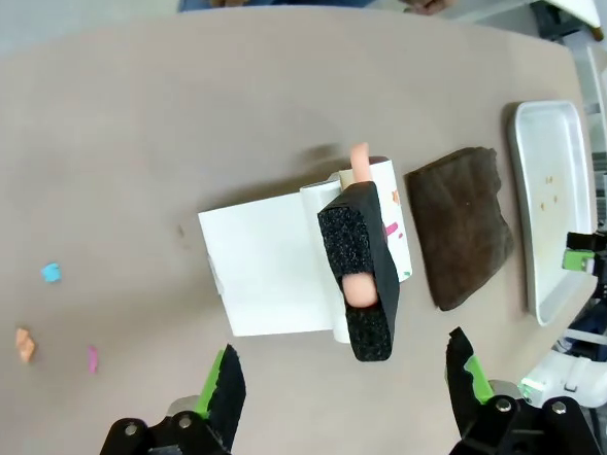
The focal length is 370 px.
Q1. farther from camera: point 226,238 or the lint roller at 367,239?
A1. Point 226,238.

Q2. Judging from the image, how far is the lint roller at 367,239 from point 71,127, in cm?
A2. 21.6 cm.

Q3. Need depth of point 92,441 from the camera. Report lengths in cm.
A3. 23.0 cm.

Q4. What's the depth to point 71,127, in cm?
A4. 22.3 cm.

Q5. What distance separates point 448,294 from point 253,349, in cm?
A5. 23.2 cm.

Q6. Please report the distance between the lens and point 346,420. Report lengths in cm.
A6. 35.0 cm.

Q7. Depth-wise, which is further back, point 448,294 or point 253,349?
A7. Point 448,294.

